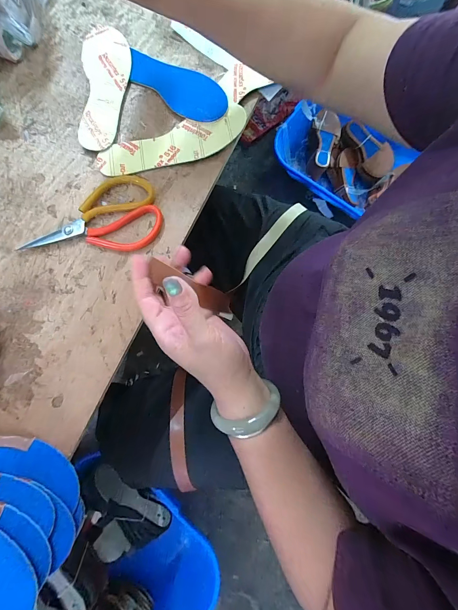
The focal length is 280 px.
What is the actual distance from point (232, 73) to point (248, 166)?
0.79 meters

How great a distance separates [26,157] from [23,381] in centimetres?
31.4

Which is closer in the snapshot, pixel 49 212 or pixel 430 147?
pixel 430 147

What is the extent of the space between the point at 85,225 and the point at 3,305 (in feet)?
0.48

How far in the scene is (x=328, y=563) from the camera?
0.28m

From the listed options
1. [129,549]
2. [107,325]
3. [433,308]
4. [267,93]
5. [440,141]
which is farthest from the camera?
[129,549]

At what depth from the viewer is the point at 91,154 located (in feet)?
1.19

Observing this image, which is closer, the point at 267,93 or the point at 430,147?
the point at 430,147

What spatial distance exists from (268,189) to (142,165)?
913 millimetres

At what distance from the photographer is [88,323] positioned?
34.6cm

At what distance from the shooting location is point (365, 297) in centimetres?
21.5

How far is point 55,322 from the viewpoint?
0.34 m

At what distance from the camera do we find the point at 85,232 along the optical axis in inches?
13.72

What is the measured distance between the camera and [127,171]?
361mm

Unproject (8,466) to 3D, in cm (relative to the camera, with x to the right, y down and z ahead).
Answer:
(-23.2, 16.3, 30.0)

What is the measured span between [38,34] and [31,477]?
63.2 centimetres

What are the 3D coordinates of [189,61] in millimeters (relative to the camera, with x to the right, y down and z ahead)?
(-64, -394, 386)

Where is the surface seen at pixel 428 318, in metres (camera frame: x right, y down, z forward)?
(0.123, 0.004, 0.184)

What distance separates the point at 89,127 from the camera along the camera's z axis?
35.6 centimetres

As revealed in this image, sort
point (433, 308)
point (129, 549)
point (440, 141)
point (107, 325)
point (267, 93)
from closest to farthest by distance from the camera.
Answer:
1. point (433, 308)
2. point (440, 141)
3. point (107, 325)
4. point (267, 93)
5. point (129, 549)

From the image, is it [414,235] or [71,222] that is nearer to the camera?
[414,235]

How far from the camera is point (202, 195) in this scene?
36.6 centimetres

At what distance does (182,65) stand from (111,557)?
117.2cm
